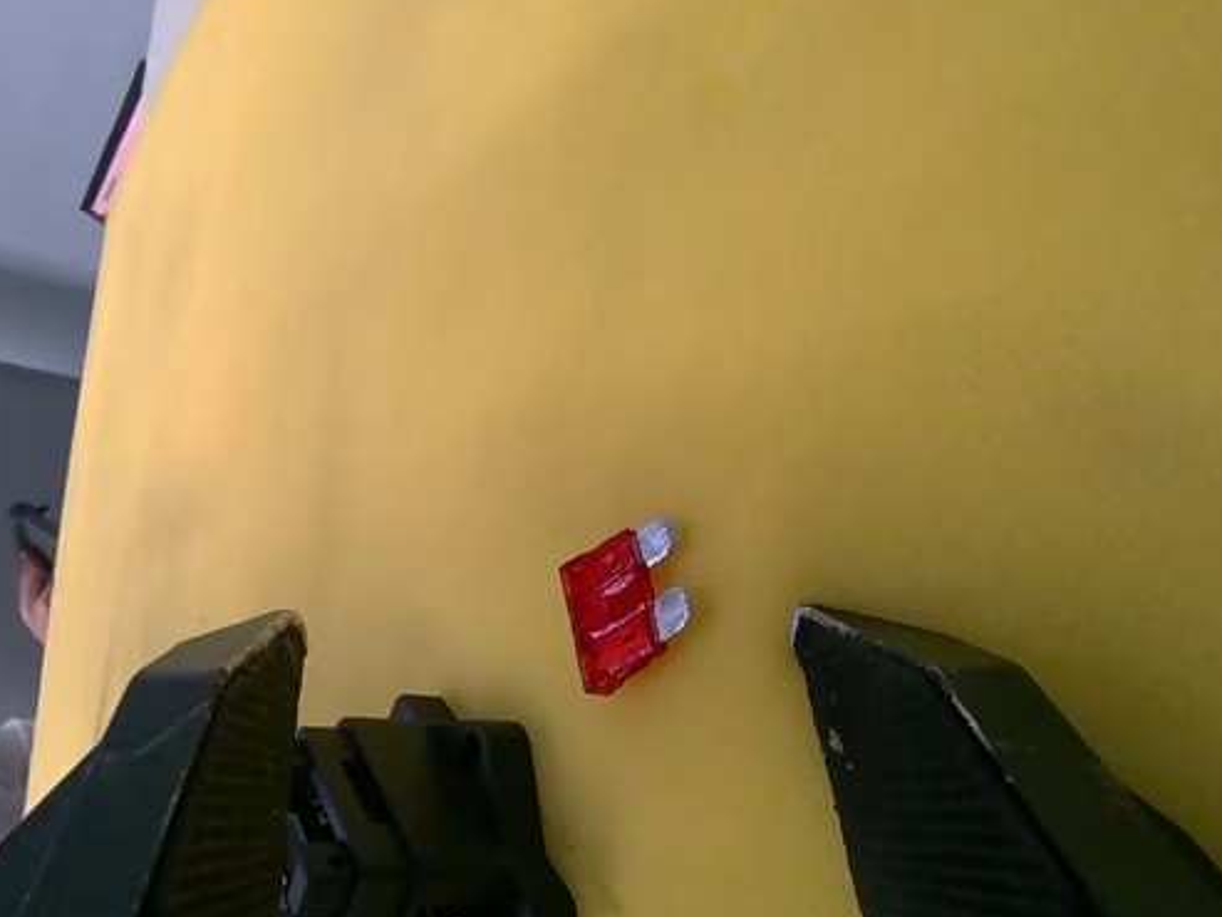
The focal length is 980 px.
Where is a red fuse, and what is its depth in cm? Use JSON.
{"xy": [623, 628], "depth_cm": 12.1}
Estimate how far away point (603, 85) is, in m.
0.145
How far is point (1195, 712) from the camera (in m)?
0.069
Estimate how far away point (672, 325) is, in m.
0.125
